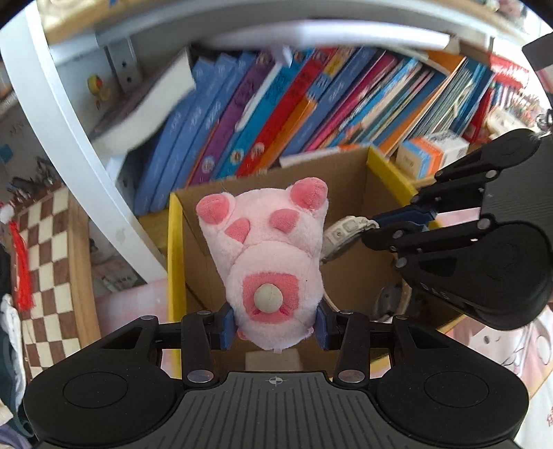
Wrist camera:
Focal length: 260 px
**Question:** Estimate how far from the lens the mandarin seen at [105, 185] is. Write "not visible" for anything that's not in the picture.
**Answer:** not visible

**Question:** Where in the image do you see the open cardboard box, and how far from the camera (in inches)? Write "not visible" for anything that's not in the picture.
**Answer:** [372, 193], 12.0in

